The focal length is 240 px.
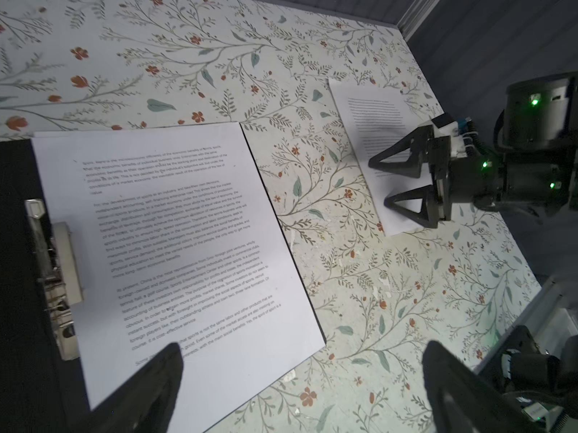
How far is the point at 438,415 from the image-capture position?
8.1 cm

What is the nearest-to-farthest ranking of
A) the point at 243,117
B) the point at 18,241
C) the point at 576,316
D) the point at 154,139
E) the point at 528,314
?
1. the point at 18,241
2. the point at 154,139
3. the point at 243,117
4. the point at 528,314
5. the point at 576,316

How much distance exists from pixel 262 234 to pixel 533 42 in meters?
0.688

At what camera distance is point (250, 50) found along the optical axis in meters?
0.415

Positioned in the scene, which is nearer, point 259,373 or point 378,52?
point 259,373

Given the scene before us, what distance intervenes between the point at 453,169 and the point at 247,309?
30.2 cm

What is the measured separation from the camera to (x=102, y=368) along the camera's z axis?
0.214 m

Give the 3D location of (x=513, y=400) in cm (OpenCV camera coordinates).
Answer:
(36.1, 27.6, 36.9)

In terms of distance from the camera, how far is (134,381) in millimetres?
75

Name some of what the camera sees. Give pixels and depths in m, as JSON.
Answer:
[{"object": "files", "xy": [375, 112], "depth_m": 0.492}, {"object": "metal clip", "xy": [52, 269], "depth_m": 0.222}]

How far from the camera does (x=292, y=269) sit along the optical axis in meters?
0.308

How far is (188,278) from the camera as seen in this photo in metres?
0.263

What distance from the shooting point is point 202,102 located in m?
0.346

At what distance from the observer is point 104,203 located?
0.256 metres

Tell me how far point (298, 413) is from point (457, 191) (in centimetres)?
31.0

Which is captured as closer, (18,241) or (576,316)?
(18,241)

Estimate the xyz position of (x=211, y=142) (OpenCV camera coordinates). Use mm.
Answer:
(-101, -91, 327)

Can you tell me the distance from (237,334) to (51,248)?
18.3 cm
